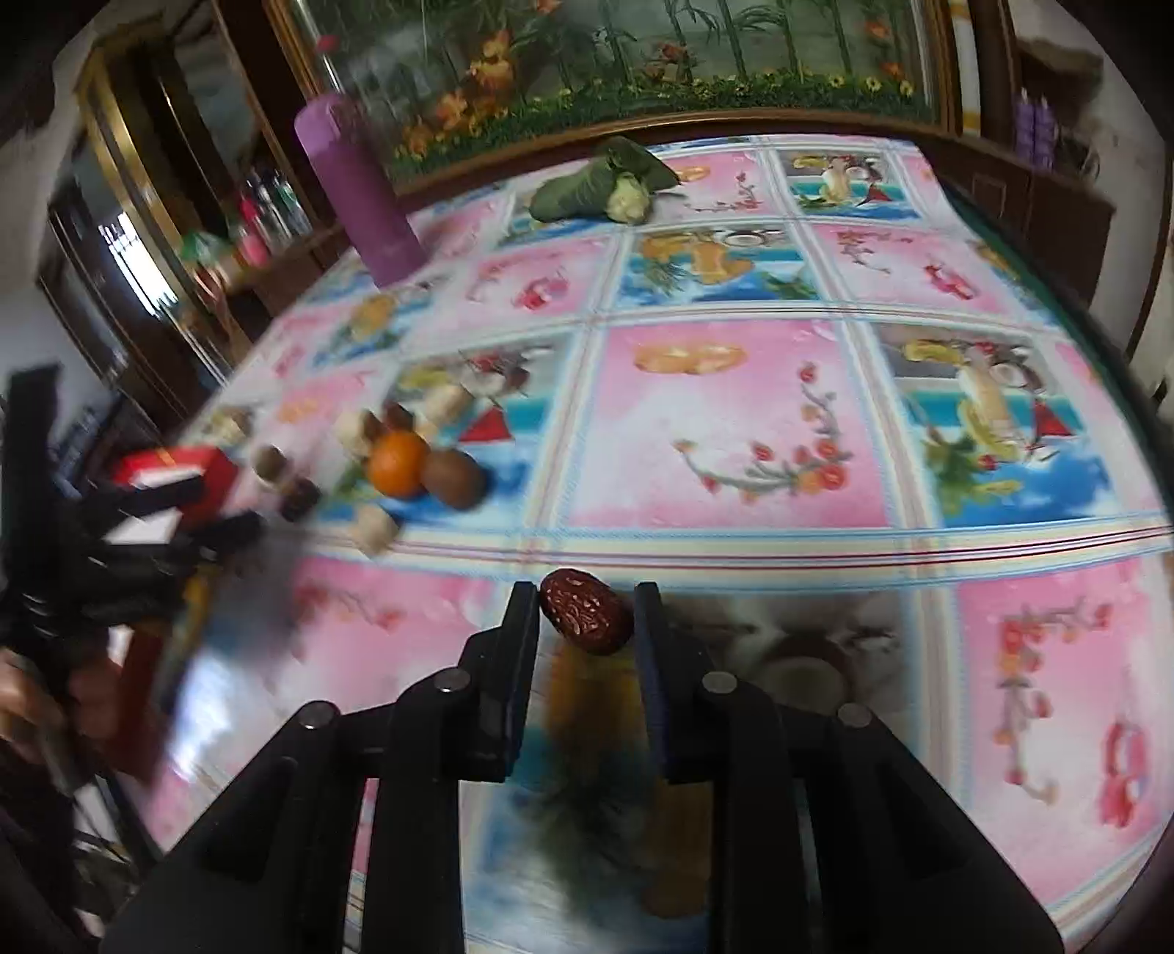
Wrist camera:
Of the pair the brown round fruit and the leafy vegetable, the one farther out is the leafy vegetable.
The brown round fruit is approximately 0.030 meters in width.
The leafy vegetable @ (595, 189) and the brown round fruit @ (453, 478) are 0.303 meters apart.
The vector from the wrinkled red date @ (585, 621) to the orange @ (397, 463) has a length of 0.118 meters.
